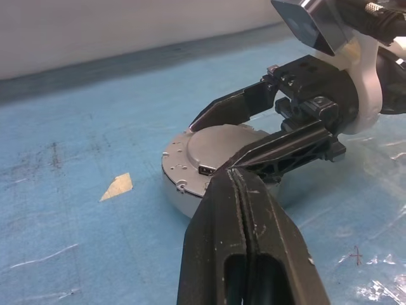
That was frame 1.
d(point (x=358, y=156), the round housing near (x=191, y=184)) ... 17 cm
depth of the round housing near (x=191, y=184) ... 16 cm
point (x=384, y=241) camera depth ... 16 cm
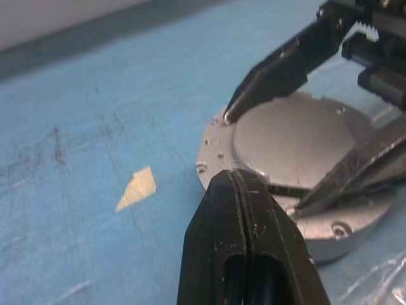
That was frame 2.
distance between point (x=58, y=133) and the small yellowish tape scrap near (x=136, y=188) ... 12 cm
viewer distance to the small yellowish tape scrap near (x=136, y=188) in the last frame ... 17 cm
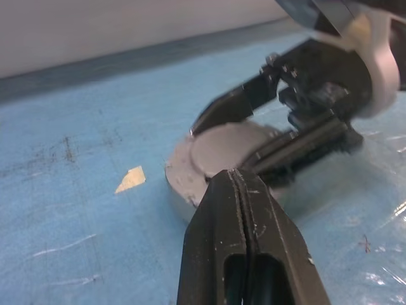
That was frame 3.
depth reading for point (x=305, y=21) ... 14 cm
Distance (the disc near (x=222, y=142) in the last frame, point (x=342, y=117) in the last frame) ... 8 cm
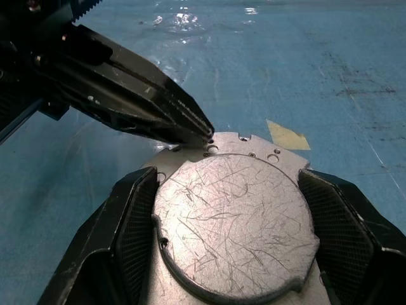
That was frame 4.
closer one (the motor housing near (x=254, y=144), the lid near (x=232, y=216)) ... the lid
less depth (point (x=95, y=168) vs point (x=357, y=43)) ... point (x=95, y=168)
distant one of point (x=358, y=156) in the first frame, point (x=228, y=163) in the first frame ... point (x=358, y=156) in the first frame
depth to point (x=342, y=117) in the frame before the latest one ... 14 cm
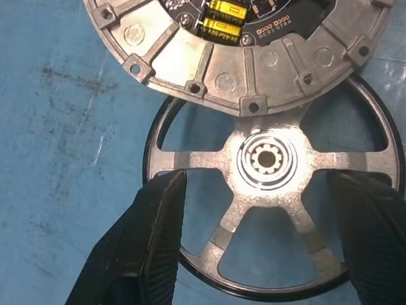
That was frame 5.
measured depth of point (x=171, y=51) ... 9 cm
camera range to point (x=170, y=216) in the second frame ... 15 cm
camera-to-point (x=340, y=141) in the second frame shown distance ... 12 cm
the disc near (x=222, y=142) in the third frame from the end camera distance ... 18 cm
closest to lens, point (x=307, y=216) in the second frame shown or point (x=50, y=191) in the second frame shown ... point (x=307, y=216) in the second frame shown
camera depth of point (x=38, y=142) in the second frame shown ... 23 cm
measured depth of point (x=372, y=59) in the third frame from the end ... 13 cm
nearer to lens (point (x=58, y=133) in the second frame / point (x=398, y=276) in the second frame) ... point (x=398, y=276) in the second frame
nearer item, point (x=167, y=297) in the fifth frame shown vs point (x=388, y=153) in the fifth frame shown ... point (x=167, y=297) in the fifth frame shown
